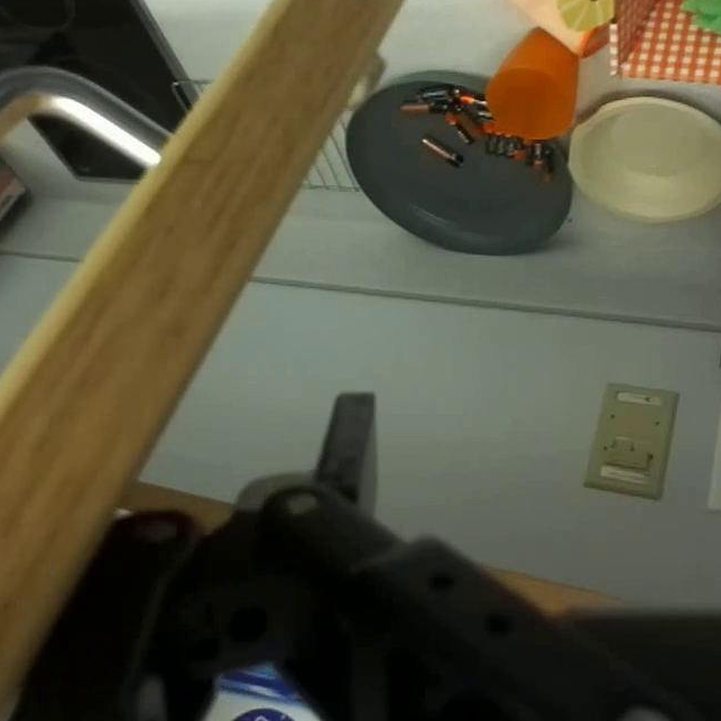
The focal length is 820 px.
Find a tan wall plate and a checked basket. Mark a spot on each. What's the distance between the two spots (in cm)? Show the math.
Tan wall plate: at (632, 441), depth ≈ 81.1 cm
Checked basket: at (674, 53), depth ≈ 63.0 cm
Gap in the image plane ≈ 32.5 cm
Depth gap = 81.1 − 63.0 = 18.1 cm
Total distance = √(gap in the image plane² + depth gap²) = √(32.5² + 18.1²) = 37.2 cm
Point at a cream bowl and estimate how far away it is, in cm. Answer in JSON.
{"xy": [655, 160], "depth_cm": 82.2}
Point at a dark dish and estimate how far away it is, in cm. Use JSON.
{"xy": [455, 216], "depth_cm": 97.8}
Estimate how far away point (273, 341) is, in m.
1.017
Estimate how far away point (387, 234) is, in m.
1.067
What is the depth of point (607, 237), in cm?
94.3
